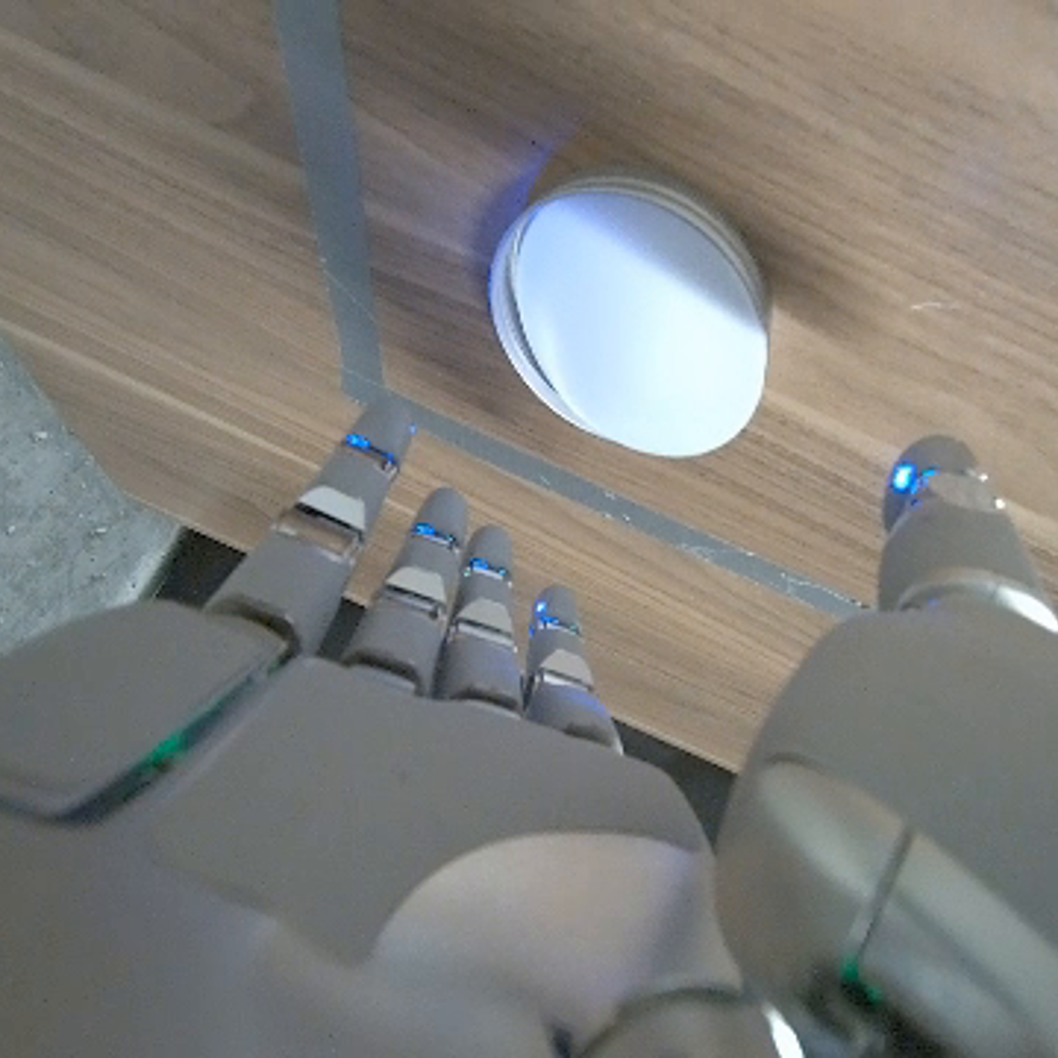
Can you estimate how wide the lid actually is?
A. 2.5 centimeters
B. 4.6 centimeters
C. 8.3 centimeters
C
